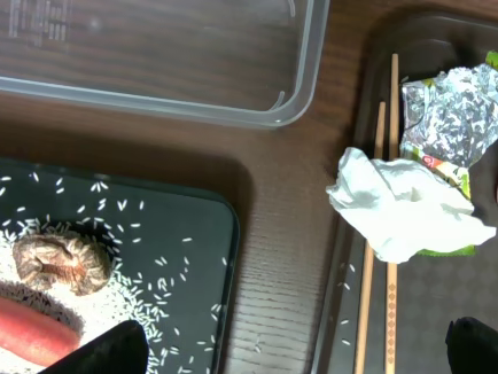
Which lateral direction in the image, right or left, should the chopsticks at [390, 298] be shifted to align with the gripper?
Left.
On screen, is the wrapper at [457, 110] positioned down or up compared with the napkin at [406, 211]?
Up.
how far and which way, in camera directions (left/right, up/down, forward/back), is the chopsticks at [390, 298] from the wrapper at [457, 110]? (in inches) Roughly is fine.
Left: 1 inch; down: 5 inches; forward: 1 inch.
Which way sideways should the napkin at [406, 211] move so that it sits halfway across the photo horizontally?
Left.
